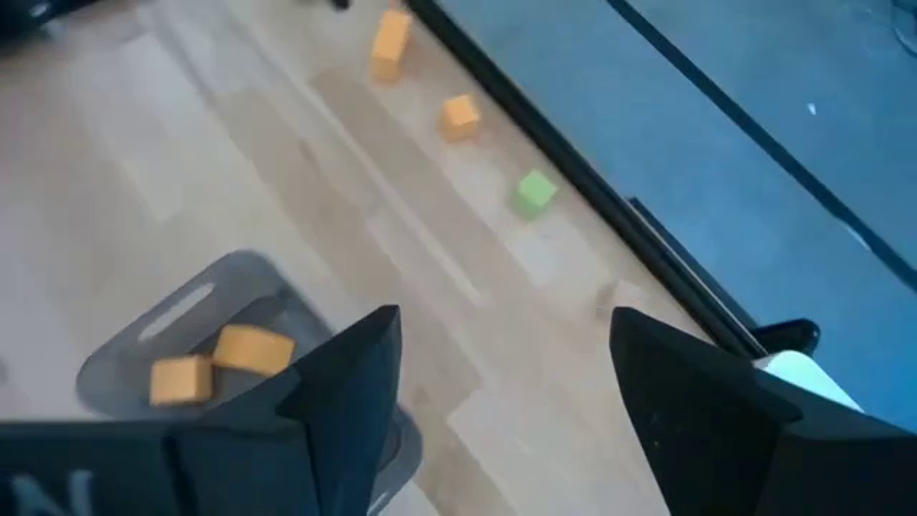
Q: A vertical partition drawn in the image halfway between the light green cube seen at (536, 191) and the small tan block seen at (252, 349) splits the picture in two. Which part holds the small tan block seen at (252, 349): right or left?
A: left
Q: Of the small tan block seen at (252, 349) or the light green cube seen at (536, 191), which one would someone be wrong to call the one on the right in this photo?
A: the small tan block
